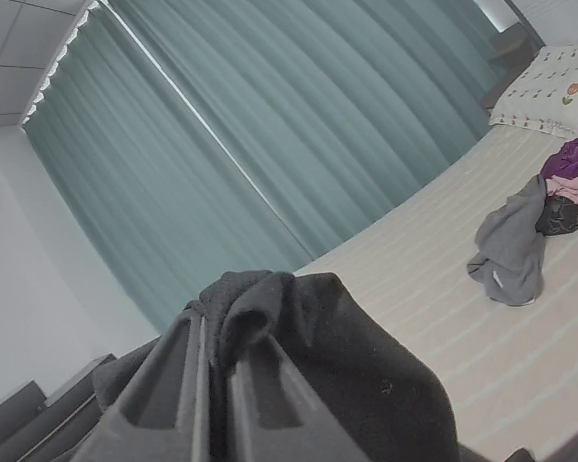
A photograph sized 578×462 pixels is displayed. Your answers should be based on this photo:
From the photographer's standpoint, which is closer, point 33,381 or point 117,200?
point 33,381

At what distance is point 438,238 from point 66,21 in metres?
2.825

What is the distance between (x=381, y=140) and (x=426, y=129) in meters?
0.263

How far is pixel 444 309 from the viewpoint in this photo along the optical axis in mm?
716

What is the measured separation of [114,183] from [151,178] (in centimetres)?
38.9

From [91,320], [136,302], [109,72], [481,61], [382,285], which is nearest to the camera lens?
[382,285]

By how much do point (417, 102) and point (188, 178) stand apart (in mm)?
1529

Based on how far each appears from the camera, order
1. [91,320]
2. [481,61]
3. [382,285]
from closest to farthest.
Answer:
[382,285] < [481,61] < [91,320]

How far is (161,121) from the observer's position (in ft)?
6.165

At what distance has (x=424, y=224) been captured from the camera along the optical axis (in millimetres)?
1133

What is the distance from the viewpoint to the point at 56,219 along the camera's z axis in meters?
2.193

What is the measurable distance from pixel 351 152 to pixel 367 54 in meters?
0.564

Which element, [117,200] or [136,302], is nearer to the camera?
[117,200]

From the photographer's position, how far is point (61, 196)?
2314mm

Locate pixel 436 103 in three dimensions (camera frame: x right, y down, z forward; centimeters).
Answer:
(84.9, -65.3, 156.4)

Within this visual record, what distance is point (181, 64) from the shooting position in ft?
5.592

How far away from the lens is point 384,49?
149.8cm

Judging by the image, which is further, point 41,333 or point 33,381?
point 41,333

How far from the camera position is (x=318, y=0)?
143.7cm

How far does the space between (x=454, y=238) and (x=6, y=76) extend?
10.136 feet

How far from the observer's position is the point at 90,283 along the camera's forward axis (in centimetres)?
225.2

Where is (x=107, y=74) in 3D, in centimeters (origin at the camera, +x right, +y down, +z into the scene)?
(-136.1, -116.3, 181.2)

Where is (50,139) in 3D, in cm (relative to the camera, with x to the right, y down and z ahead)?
(-218.1, -76.1, 213.8)
